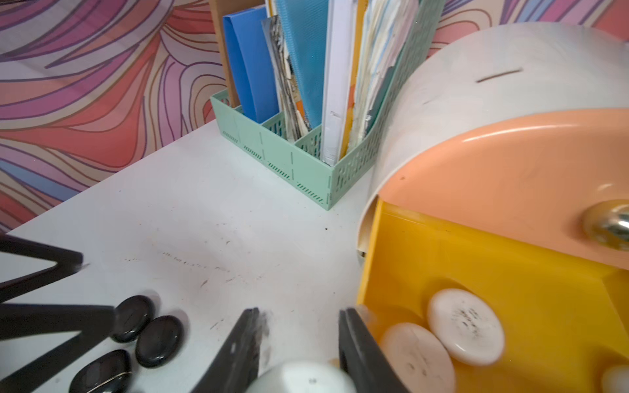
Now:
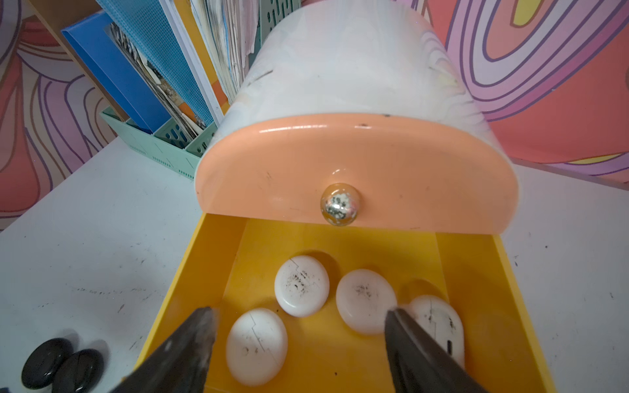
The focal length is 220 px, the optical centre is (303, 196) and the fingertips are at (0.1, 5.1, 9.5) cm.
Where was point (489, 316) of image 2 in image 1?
out of view
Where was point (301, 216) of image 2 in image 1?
[523, 230]
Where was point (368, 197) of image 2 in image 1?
out of view
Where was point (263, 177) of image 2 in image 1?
[523, 174]
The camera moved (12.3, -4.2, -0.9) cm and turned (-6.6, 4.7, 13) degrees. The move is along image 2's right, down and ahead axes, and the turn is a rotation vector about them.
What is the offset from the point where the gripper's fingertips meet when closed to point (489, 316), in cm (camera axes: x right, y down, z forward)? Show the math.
In image 1: out of view, so can't triangulate
Estimated depth ≈ 14.5 cm
Right of the camera ≈ 12.3 cm
Down from the camera ≈ 7.4 cm
Offset = (right, down, depth) − fingertips = (12.3, 7.4, 14.5) − (0.1, 5.1, 9.5) = (12.2, 2.3, 5.0) cm
Would the fingertips close on that exact spot? no
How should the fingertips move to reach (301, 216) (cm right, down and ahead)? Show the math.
In image 1: (523, 230)
Lens distortion: small
With the camera's turn undone = (523, 230) rotated by (6.6, -4.7, -13) degrees = (489, 158)
Disparity in x = 489 − 301 = 188 px
Pixels from centre = 489 − 303 = 186 px
Depth = (focal length × move right − pixels from centre × move ahead) / disparity = (220 × 12.3 − 186 × (-0.9)) / 188 = (2706 − (-167.4)) / 188 = 2873.4 / 188 = 15.3 cm
Right of the camera = (x − centre x) × depth / focal length = (301 − 303) × 15.3 / 220 = -0.1 cm
Down from the camera = (y − centre y) × depth / focal length = (216 − 196) × 15.3 / 220 = 1.4 cm
Offset = (right, down, depth) − fingertips = (-0.1, 1.4, 15.3) − (0.1, 5.1, 9.5) = (-0.2, -3.7, 5.8) cm
Would the fingertips close on that exact spot? no
